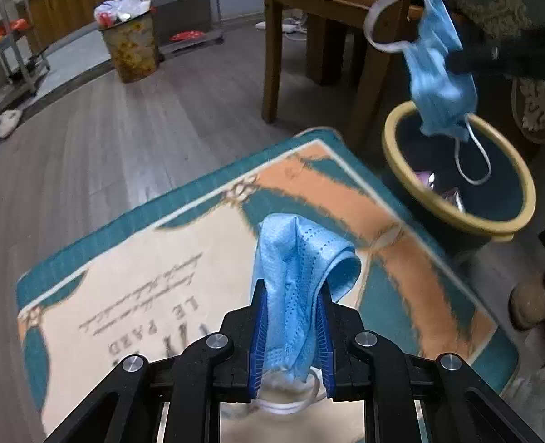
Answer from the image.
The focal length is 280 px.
Q1. Estimate depth: the spot at column 114, row 178. Tell me briefly.
A1. Depth: 68.3 cm.

Q2. What's the distance to the spot at column 394, row 217 from the camera position? Tell me briefly.
A2. It's roughly 29.9 cm from the lens.

Q3. How much distance lies between the spot at column 114, row 178 and the spot at column 312, row 146, point to point? Tell me briefly.
A3. Somewhere around 59.1 cm.

Q4. Relative to the camera, is the spot at column 454, row 179 nearer than the spot at column 95, row 261?
A4. no

Q5. Report the depth value at the spot at column 467, row 262. Tell me briefly.
A5. Around 50.1 cm.

Q6. Has the spot at column 260, row 430 got more than 44 cm of space between it and the camera?
A6. no

